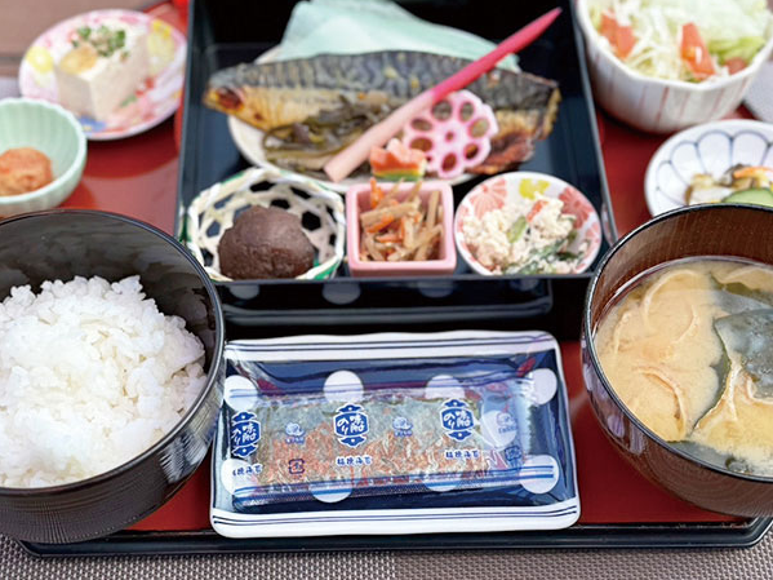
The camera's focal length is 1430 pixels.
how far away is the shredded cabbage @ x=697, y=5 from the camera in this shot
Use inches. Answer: 31.3 in
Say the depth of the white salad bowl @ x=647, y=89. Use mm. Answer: 752 mm
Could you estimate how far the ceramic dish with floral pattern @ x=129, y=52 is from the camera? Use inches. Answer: 31.1 in
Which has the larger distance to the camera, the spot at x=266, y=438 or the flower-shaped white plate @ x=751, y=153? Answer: the flower-shaped white plate @ x=751, y=153
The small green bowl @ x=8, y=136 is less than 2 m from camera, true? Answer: yes
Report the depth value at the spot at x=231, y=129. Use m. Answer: 0.779 m
